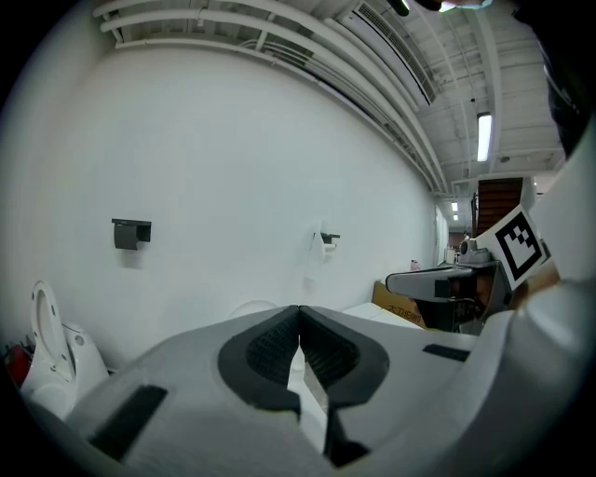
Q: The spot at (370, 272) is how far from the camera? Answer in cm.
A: 138.7
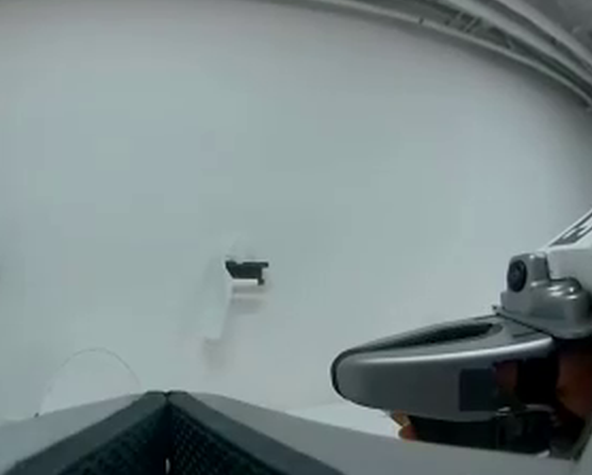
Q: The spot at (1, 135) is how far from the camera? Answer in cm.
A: 94.4
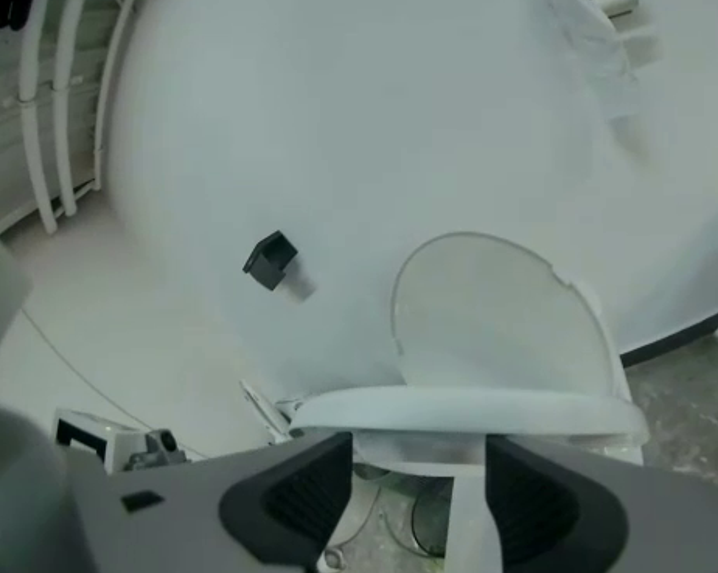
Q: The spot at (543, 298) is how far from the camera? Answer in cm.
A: 24.9
